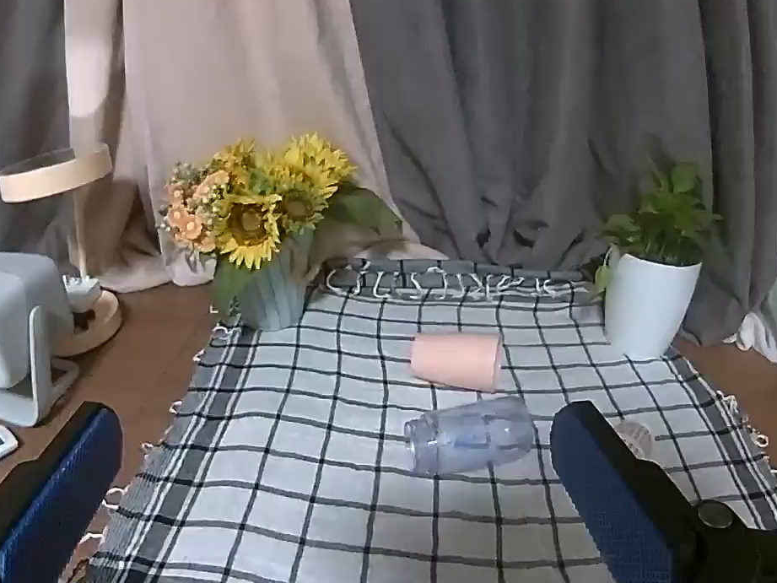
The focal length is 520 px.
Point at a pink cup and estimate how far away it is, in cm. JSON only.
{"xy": [466, 361], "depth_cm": 58.5}
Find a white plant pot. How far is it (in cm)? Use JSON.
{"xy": [649, 296], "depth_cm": 59.3}
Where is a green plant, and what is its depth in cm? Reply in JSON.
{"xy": [672, 224], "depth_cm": 55.8}
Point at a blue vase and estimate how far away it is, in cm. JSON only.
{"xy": [274, 296], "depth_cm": 73.2}
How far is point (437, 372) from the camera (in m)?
0.61
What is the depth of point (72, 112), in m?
0.78
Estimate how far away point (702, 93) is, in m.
0.57
